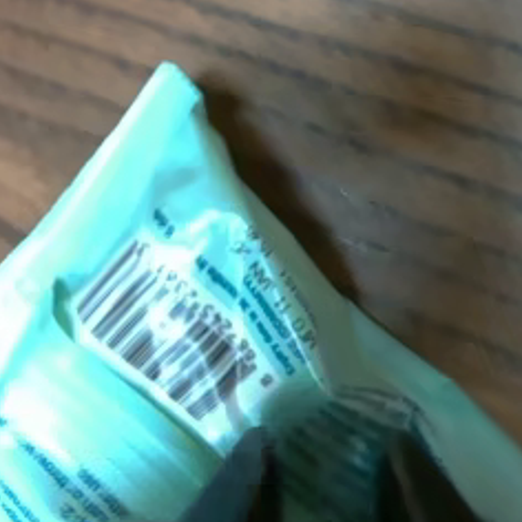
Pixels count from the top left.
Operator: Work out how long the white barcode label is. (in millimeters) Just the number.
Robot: 24
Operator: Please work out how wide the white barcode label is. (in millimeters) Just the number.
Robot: 14
